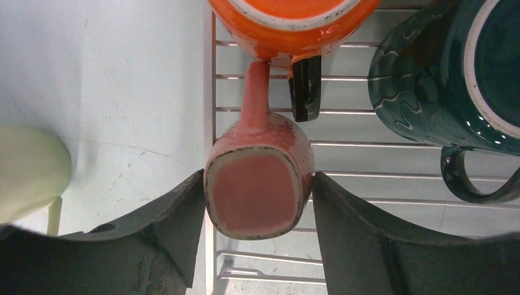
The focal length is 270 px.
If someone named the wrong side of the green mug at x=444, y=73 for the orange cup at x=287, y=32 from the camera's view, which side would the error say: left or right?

right

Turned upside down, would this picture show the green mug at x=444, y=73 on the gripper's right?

no

